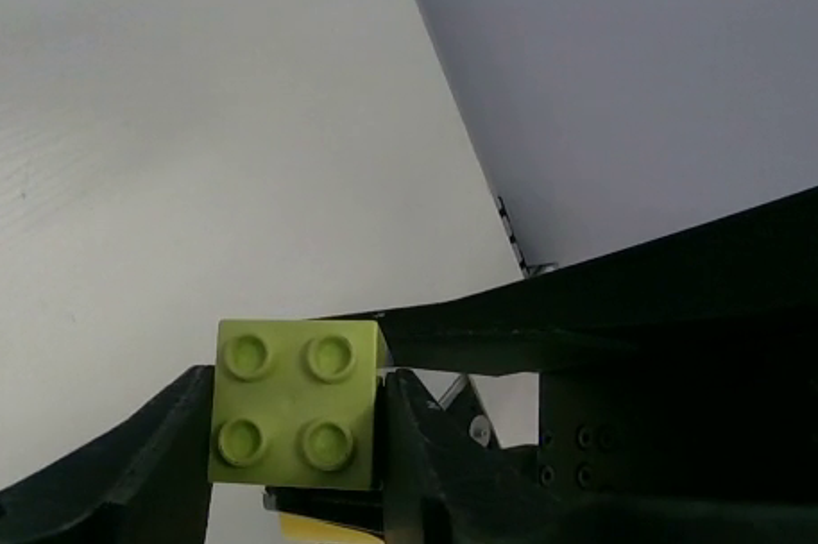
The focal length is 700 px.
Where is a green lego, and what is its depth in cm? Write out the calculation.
Pixel: (294, 392)
Opposite edges: (293, 485), (303, 320)
Size in the image = √((303 − 293)² + (485 − 320)²) = 165 px
Physical size ≈ 3.1 cm
Distance from the camera = focal length × physical size ÷ size in the image = 700 × 3.1 ÷ 165 = 13.2 cm
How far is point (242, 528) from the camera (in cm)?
43.4
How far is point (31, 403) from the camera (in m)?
0.352
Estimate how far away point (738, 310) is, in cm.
12.8
